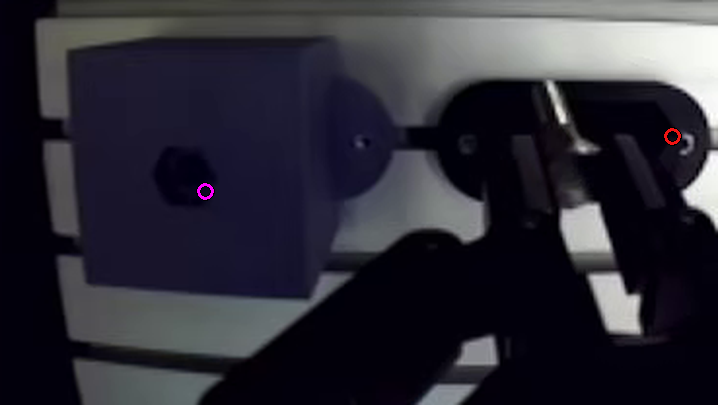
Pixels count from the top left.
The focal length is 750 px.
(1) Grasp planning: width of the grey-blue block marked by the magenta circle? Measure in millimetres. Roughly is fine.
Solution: 76 mm
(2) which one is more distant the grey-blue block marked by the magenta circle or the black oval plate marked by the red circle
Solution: The black oval plate is deeper.
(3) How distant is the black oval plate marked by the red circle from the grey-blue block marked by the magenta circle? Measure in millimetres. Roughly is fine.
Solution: Around 166 mm.
